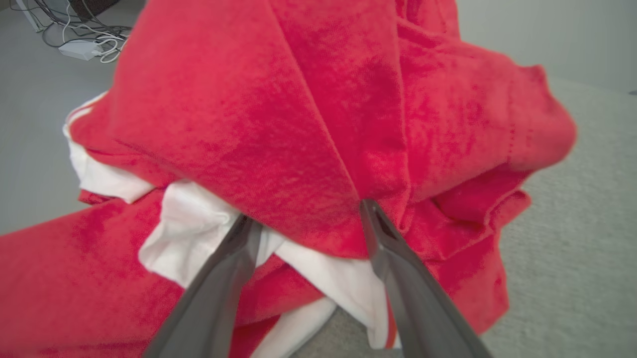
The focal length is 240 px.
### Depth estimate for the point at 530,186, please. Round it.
0.13 metres.

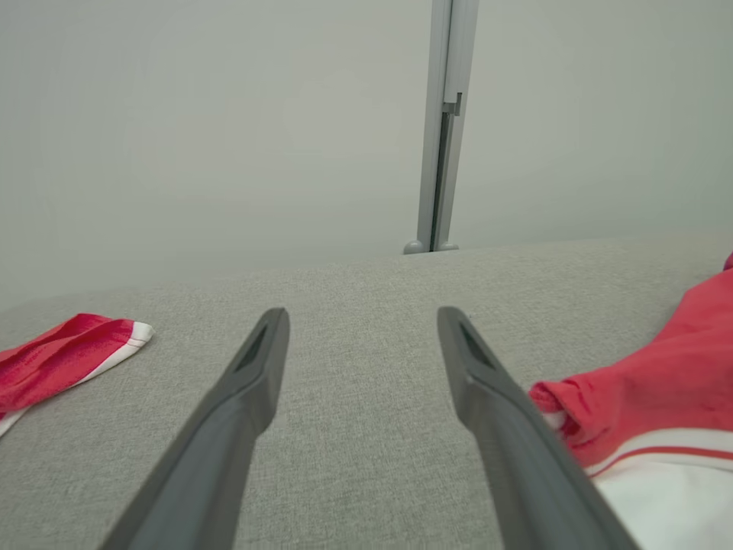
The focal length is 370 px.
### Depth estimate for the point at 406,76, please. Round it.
0.61 metres.

